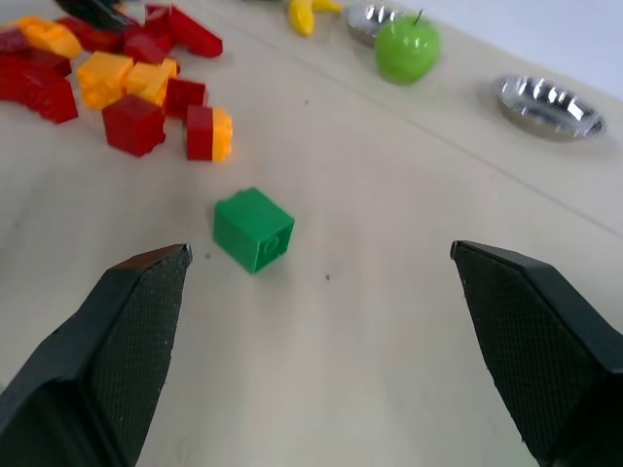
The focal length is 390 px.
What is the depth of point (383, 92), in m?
0.46
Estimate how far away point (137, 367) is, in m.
0.07
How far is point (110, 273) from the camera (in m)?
0.07
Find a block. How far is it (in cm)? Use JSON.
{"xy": [252, 229], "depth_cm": 22.4}
